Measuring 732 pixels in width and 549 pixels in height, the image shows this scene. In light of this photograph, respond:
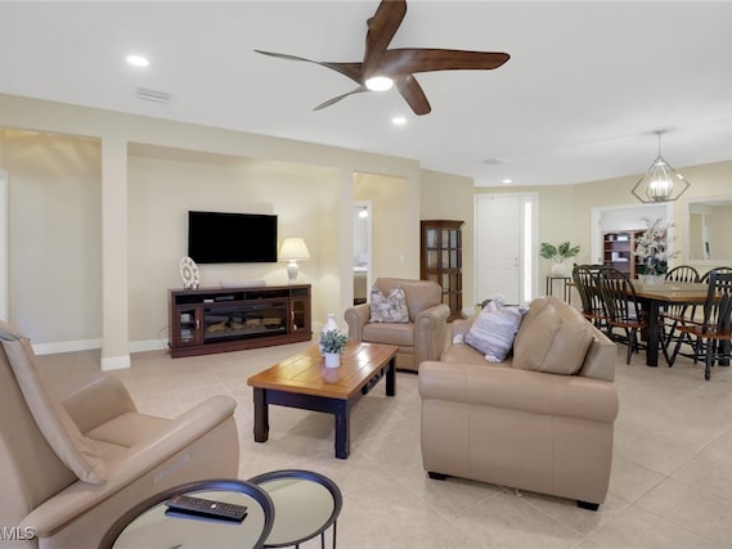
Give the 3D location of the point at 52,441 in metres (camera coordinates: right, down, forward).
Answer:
(-0.83, 0.44, 1.02)

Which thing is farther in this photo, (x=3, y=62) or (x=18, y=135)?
(x=18, y=135)

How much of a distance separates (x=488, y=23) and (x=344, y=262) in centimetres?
344

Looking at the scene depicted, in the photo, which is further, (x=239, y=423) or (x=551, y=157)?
(x=551, y=157)

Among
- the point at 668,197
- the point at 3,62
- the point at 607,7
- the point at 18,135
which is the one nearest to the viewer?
the point at 607,7

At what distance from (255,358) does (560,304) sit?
10.9 ft

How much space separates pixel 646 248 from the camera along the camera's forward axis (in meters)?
4.96

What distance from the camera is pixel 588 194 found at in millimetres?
7963

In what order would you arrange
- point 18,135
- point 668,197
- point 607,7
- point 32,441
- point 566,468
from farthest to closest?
point 668,197 > point 18,135 > point 607,7 > point 566,468 > point 32,441

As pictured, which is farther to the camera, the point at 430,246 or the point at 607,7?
the point at 430,246

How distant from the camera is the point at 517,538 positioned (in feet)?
5.53

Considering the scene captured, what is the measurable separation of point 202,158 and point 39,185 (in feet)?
5.99

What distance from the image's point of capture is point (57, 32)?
2.54 meters

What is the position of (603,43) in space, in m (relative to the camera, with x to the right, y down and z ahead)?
(1.64, -1.60, 2.74)

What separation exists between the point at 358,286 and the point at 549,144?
4.11 meters

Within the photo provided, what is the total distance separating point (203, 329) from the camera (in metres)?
4.63

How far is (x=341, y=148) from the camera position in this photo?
5.31 metres

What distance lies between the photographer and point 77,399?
171 cm

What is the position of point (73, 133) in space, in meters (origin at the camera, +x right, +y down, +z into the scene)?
(-2.83, -1.37, 3.73)

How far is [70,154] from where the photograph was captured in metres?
4.56

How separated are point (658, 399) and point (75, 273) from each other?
6116 millimetres

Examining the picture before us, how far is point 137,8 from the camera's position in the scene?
7.55 ft

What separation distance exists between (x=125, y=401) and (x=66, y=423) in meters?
1.00
